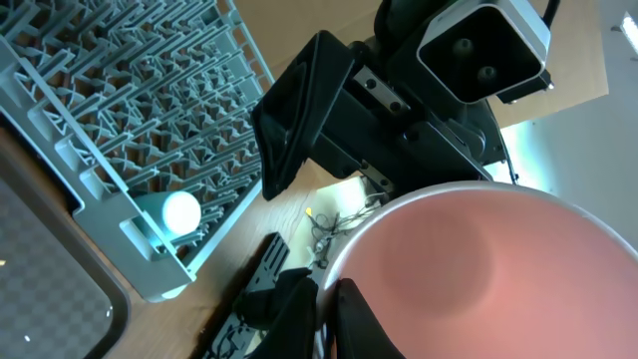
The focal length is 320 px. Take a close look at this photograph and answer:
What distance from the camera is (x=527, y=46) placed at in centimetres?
13.1

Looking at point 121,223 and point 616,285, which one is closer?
point 616,285

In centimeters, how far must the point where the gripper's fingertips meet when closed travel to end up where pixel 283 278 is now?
46.7

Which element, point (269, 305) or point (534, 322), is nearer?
point (534, 322)

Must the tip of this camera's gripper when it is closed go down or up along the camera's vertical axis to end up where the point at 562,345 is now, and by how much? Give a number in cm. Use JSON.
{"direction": "down", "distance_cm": 2.6}

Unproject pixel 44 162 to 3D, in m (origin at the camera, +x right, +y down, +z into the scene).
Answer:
(-0.330, -0.021, 0.382)

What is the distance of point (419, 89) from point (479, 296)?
0.11m

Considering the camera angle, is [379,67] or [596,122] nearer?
[379,67]

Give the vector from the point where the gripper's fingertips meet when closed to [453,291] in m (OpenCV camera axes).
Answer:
(0.055, 0.012, 0.037)

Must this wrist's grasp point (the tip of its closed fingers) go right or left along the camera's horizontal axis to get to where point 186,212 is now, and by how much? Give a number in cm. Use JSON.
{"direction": "left", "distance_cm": 17.6}

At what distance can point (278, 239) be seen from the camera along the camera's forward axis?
0.74m

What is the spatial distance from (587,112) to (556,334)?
12.272ft

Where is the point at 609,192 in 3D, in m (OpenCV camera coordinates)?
(2.858, 0.128, 3.178)

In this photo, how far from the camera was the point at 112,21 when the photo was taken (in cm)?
50.0

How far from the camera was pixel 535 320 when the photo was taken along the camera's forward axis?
119mm

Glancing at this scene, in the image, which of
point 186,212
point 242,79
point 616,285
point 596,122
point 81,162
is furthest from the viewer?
point 596,122

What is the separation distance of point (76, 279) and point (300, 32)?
73.4 cm

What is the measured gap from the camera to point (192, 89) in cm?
62.8

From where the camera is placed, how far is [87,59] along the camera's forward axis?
0.43m

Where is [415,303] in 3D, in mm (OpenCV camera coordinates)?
(39, 51, 133)

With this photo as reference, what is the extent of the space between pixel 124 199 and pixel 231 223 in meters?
0.25

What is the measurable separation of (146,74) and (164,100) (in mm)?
50

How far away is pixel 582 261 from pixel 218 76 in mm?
725

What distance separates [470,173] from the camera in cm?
18.7

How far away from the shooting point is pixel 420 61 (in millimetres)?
155

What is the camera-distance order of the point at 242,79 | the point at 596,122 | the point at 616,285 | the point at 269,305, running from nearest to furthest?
the point at 616,285
the point at 269,305
the point at 242,79
the point at 596,122

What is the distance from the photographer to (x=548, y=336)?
117 mm
